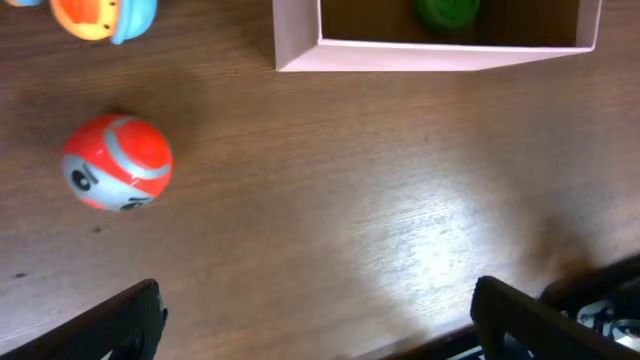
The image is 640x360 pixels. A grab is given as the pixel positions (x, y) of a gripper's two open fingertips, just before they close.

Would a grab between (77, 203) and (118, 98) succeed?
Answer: Yes

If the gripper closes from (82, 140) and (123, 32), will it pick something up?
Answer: No

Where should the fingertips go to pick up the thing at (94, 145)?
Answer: [[90, 100], [157, 213]]

